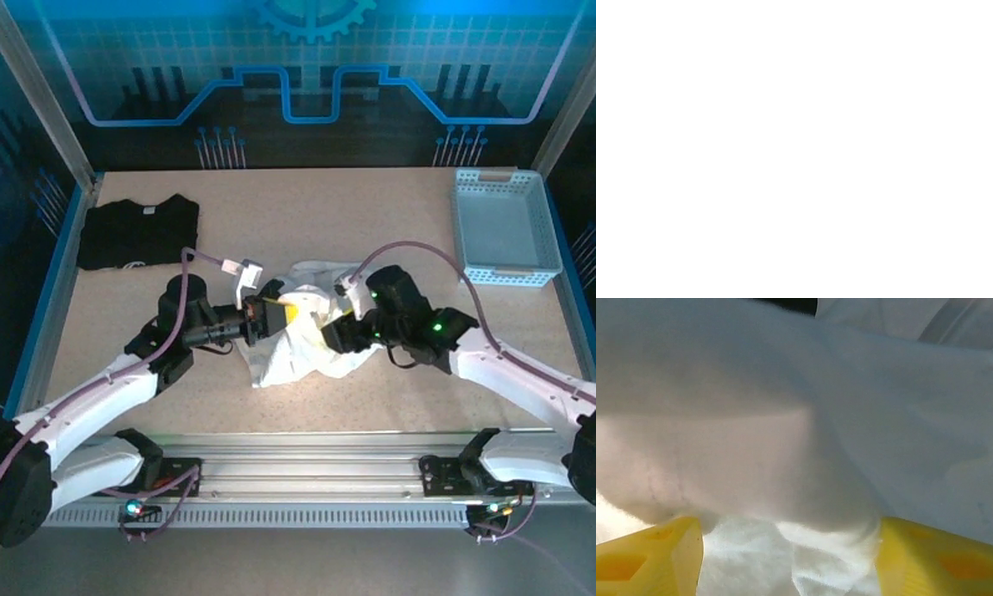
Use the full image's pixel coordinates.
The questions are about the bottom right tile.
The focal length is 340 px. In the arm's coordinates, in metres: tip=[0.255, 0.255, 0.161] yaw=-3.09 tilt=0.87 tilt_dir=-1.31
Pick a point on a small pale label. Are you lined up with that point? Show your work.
Small pale label: at (970, 305)
Spot straight below the gripper: (787, 534)
Gap right in the image ~ 0.089 m
Gap up in the image ~ 0.123 m
Image right, in the arm's axes = (cos(yaw), sin(yaw)) = (cos(-3.09), sin(-3.09)) = (-0.999, -0.052)
Image up, in the arm's axes = (-sin(yaw), cos(yaw)) = (0.052, -0.999)
Move = gap right * image right + gap up * image up = 0.089 * (-0.999, -0.052) + 0.123 * (0.052, -0.999) = (-0.083, -0.128) m
Target = tip + move = (0.255, 0.255) + (-0.083, -0.128) = (0.172, 0.127) m
Length of the move = sqrt((-0.083)**2 + (-0.128)**2) = 0.153 m
Lined up (within 0.02 m)? 0.153 >= 0.02, so no
